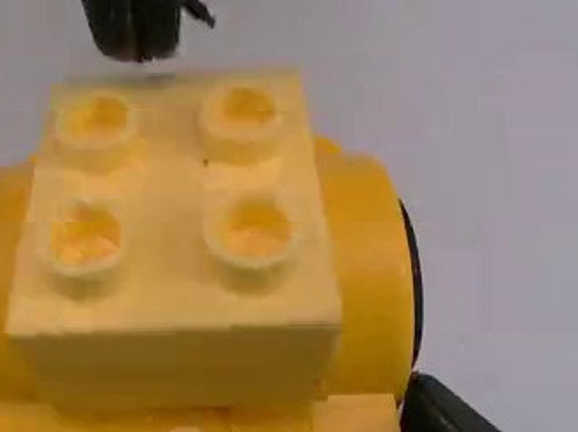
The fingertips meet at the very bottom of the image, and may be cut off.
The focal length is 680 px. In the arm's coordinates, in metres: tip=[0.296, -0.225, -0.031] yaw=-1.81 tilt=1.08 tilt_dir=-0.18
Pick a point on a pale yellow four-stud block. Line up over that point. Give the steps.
Pale yellow four-stud block: at (176, 210)
Going straight down, the gripper lands at: (193, 418)
Error right in the picture ≈ 0.002 m
Error up in the picture ≈ 0.011 m
Picture right, in the arm's axes = (cos(yaw), sin(yaw)) = (cos(-1.81), sin(-1.81)) = (-0.237, -0.972)
Picture up, in the arm's axes = (-sin(yaw), cos(yaw)) = (0.972, -0.237)
Move = error right × picture right + error up × picture up = 0.002 × (-0.237, -0.972) + 0.011 × (0.972, -0.237) = (0.010, -0.005) m
Goal = tip + move = (0.296, -0.225) + (0.010, -0.005) = (0.306, -0.230) m
Distance to move = √(0.010² + (-0.005)²) = 0.011 m
Lined up before the move (within 0.02 m)? 0.011 < 0.02, so yes
